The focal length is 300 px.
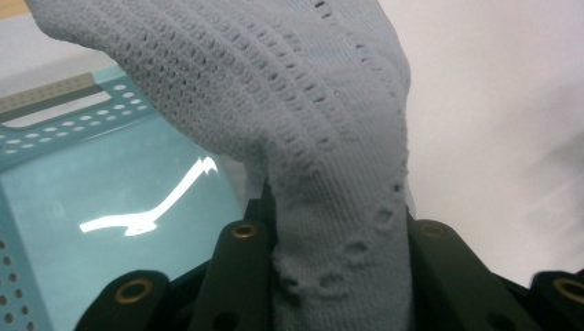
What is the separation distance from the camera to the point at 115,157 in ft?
0.971

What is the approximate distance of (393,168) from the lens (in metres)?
0.071

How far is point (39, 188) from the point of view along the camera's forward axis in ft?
0.932

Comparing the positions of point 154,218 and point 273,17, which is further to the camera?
point 154,218

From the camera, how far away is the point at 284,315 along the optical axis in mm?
69

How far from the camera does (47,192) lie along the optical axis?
28.5cm

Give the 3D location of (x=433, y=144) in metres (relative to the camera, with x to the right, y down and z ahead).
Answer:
(0.169, -0.026, 0.357)

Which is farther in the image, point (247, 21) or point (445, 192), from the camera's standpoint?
point (445, 192)

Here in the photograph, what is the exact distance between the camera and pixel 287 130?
70 millimetres

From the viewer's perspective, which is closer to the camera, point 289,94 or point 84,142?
point 289,94

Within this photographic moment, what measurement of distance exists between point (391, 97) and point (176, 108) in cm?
5.8

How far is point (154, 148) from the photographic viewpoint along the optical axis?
0.992 ft

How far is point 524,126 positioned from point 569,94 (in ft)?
0.278

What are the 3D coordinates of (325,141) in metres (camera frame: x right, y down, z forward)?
(0.008, -0.006, 0.068)

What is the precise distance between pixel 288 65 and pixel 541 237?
44.8 cm

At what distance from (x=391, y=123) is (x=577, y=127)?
478 mm

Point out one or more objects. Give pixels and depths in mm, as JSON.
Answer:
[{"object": "knit", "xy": [331, 138], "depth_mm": 68}]

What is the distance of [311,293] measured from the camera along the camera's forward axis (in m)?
0.067
